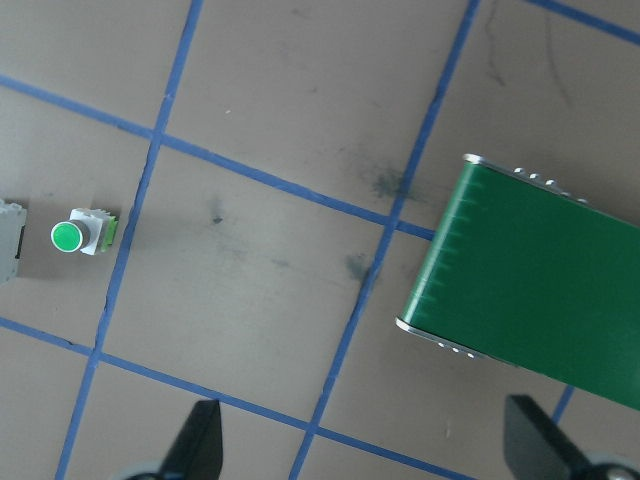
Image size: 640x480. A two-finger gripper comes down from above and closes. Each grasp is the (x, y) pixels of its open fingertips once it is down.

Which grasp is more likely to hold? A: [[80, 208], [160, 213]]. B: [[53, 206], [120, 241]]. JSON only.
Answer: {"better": "B", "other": "finger_hits_object"}

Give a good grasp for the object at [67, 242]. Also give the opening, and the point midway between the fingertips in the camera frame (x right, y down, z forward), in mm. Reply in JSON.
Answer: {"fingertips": [[47, 227], [126, 232]], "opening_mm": 74, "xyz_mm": [-222, -7, 430]}

